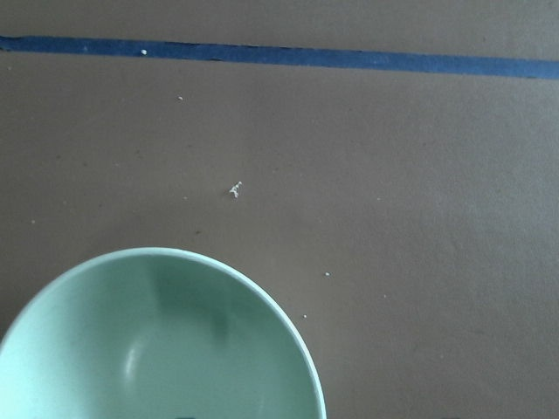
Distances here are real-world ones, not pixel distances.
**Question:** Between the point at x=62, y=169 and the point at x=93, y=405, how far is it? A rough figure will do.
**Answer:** 12 cm

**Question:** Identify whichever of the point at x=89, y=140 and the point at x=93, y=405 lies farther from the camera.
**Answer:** The point at x=89, y=140

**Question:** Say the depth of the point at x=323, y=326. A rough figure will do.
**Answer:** 21 cm

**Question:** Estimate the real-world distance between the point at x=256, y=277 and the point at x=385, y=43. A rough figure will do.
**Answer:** 14 cm

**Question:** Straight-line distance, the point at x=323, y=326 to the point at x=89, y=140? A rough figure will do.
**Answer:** 16 cm

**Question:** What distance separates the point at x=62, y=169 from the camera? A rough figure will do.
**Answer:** 22 cm

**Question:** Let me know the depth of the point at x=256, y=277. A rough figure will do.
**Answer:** 21 cm

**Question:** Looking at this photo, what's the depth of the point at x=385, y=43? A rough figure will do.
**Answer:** 22 cm

